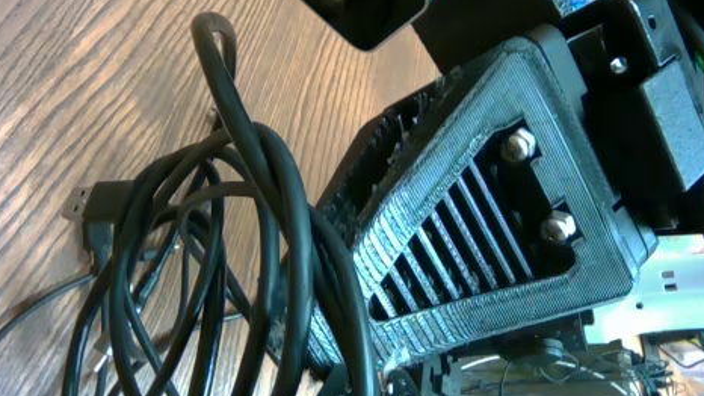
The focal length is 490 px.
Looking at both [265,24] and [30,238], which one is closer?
[30,238]

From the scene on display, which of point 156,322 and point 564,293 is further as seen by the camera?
point 156,322

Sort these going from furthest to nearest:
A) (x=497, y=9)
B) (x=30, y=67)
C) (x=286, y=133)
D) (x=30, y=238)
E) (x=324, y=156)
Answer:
(x=324, y=156) > (x=286, y=133) > (x=30, y=67) > (x=30, y=238) > (x=497, y=9)

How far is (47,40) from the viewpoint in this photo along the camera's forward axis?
29.4 cm

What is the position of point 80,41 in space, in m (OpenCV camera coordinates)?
(-0.165, -0.095, 0.310)

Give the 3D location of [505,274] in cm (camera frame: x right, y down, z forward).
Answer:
(3.5, 1.7, 10.9)

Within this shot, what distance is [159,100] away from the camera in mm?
342

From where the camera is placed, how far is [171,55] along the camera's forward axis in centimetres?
36.0

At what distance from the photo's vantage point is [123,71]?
326 mm

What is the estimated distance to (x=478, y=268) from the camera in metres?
0.108

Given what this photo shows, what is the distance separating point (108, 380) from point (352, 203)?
20.3 cm

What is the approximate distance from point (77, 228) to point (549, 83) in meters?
0.261

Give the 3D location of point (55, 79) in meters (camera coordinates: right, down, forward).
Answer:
(-0.169, -0.067, 0.291)

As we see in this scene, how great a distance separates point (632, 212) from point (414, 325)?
0.202 ft

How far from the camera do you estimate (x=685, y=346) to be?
59.10 inches

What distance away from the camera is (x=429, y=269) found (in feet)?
0.345

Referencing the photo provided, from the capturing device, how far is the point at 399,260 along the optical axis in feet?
0.340

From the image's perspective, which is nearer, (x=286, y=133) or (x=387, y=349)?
(x=387, y=349)

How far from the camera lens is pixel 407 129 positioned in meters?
0.149

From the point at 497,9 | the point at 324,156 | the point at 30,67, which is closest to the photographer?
the point at 497,9

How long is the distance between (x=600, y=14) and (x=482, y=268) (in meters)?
0.064

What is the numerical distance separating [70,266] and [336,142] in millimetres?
272
